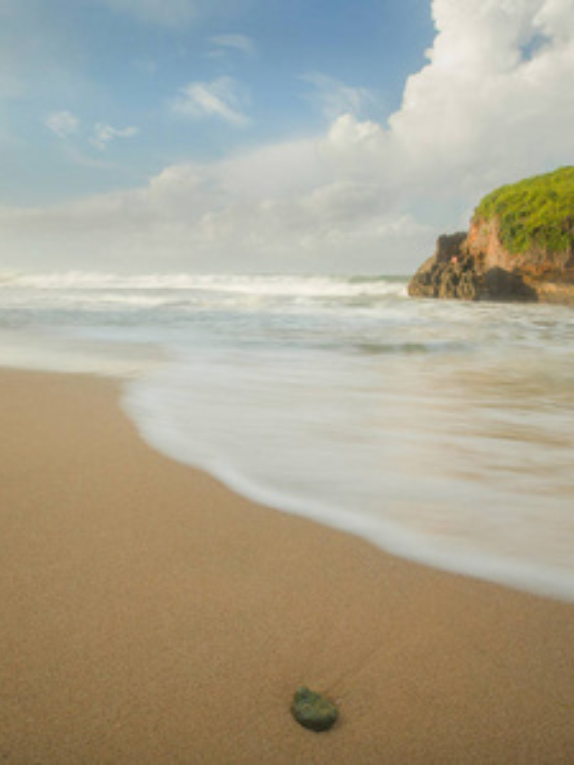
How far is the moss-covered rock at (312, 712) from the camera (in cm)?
101.5
